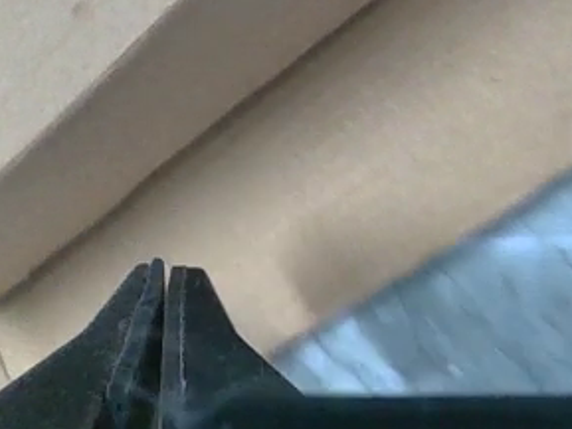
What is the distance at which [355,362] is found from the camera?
18.2cm

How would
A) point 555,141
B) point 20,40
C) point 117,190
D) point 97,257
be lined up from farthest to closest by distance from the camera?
point 97,257 > point 117,190 > point 555,141 > point 20,40

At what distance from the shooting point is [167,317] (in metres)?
0.13

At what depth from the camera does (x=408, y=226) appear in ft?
0.56

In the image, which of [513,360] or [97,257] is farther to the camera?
[97,257]

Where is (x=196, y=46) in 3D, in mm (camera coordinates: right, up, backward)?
(-15, 27, -136)

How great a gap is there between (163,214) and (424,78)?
6.5cm

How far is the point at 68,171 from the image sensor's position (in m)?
0.15

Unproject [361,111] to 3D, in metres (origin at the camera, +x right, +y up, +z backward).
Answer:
(0.014, 0.020, -0.169)

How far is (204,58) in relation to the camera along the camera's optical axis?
0.14 metres

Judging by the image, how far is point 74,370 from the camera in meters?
0.09

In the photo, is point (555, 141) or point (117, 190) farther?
point (117, 190)

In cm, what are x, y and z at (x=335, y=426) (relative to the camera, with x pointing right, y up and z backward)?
(0.2, -0.8, -3.4)

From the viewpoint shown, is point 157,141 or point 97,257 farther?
point 97,257

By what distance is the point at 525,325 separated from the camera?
0.547 ft

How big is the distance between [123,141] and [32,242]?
0.04 meters

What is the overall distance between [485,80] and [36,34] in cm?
8.0

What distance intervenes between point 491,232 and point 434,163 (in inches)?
0.65

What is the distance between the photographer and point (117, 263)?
19.8cm

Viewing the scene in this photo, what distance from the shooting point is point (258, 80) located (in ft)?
0.54

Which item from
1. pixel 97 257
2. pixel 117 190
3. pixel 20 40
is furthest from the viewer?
pixel 97 257
